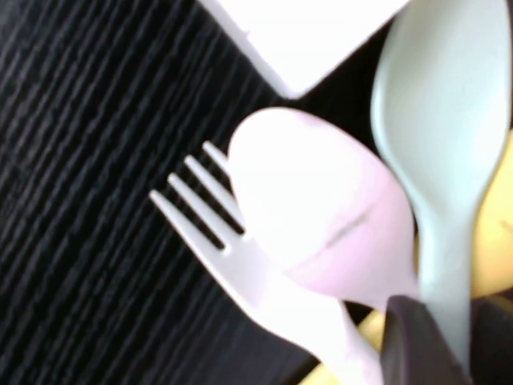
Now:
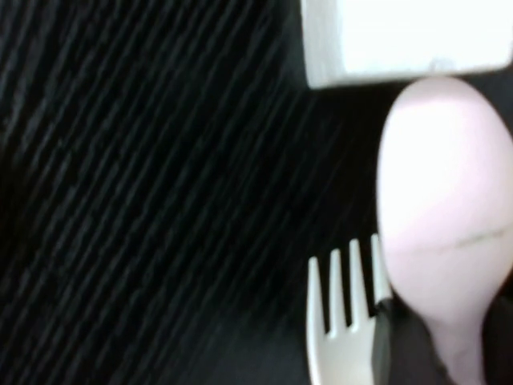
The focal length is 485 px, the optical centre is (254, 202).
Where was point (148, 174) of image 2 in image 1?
[102, 78]
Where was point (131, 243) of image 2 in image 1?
[86, 144]
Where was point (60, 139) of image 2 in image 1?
[23, 42]
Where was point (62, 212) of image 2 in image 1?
[24, 110]
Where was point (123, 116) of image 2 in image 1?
[80, 22]
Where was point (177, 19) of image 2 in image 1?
out of view
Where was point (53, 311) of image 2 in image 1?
[15, 204]
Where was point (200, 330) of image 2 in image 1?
[150, 232]
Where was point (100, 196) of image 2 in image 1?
[58, 98]
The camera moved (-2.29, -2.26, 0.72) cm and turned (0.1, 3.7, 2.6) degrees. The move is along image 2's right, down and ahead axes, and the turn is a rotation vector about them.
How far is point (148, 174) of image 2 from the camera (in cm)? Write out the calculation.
Same point in image 1: (102, 78)
Lens distortion: small
Corrected for the turn = (102, 78) rotated by (-0.1, -3.7, -2.6) degrees = (61, 84)
Parallax in y = 84 - 174 = -90 px
Pixels from centre = 84 - 202 = -118 px
Depth = (focal length * move down - pixels from centre * move ahead) / parallax = (485 * (-2.26) - (-118) * 0.72) / (-90) = (-1096.1 - (-84.96)) / (-90) = -1011.14 / (-90) = 11.2 cm
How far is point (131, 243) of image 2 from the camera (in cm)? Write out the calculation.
Same point in image 1: (86, 144)
Lens distortion: small
Corrected for the turn = (86, 144) rotated by (-0.1, -3.7, -2.6) degrees = (48, 152)
Parallax in y = 152 - 243 = -91 px
Pixels from centre = 152 - 202 = -50 px
Depth = (focal length * move down - pixels from centre * move ahead) / parallax = (485 * (-2.26) - (-50) * 0.72) / (-91) = (-1096.1 - (-36)) / (-91) = -1060.1 / (-91) = 11.6 cm
